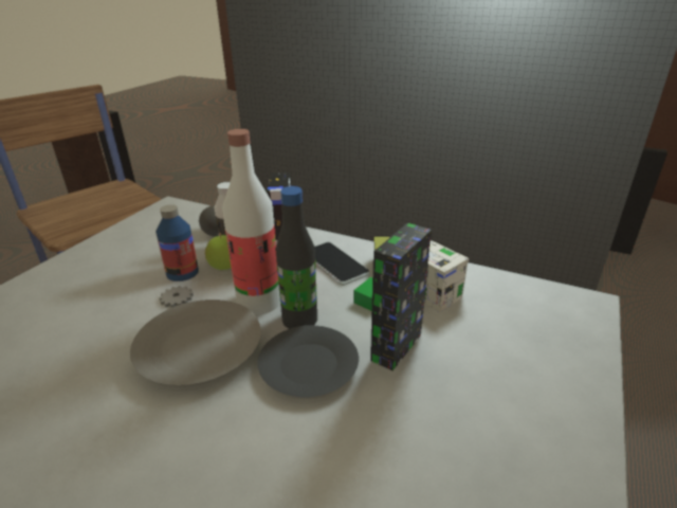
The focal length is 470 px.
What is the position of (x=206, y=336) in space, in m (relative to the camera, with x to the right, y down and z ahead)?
(-0.208, 0.130, 0.746)

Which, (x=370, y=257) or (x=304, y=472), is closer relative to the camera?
(x=304, y=472)

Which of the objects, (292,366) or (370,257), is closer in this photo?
(292,366)

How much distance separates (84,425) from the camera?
60.6 cm

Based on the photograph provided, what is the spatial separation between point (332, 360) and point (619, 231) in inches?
83.47

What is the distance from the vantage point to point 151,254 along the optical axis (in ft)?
3.18

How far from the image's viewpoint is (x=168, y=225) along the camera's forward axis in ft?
2.74

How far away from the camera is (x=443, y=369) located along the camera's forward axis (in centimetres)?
68.3

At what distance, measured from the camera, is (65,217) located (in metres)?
1.72

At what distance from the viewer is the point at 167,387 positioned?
2.165 ft

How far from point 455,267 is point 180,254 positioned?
486 millimetres

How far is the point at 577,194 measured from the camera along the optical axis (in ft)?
3.65

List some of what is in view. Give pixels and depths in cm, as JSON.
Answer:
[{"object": "bottle", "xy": [250, 232], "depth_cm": 71.4}, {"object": "gear", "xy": [178, 292], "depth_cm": 84.2}, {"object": "plate", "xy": [195, 342], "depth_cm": 73.4}]

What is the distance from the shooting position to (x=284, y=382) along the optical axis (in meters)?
0.65

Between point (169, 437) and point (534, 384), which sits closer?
point (169, 437)

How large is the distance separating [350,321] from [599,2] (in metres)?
0.79

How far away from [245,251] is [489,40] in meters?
0.73

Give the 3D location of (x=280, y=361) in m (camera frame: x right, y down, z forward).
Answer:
(-0.085, 0.158, 0.696)
